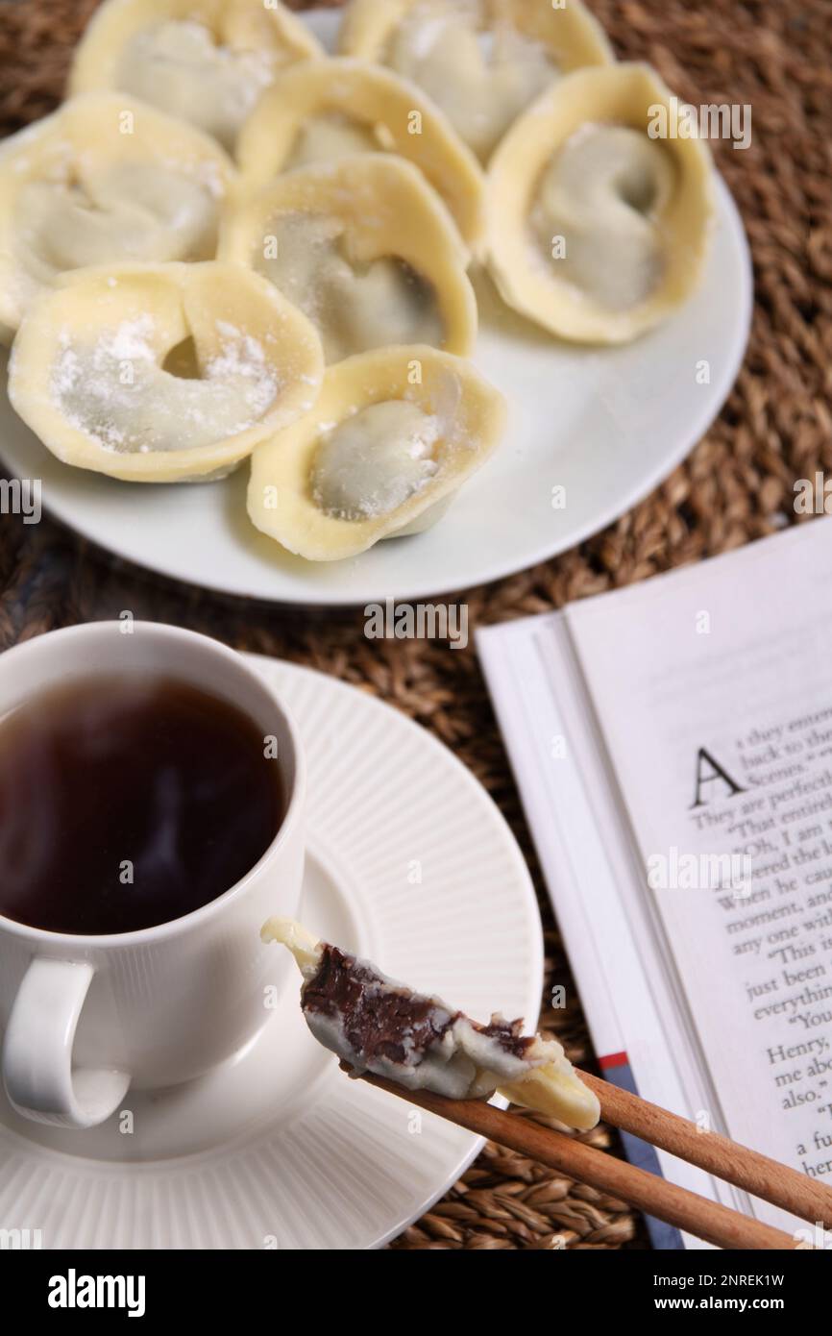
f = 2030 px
Work out how far the dark chocolate filling seen at (389, 1013) is from the wooden chopstick seen at (599, 1172). (Unit: m)
Answer: approx. 0.045 meters
How far away from the viewer does the pale dough wrapper seen at (427, 1035) sit (m)?
Answer: approx. 0.322 meters
Which is farther from the spot the photo was taken from, point (56, 867) or the raw dumpling seen at (161, 369)?
Answer: the raw dumpling seen at (161, 369)
What depth does the camera see the wooden chopstick seen at (599, 1172) at (m)?
Answer: approx. 0.332 meters
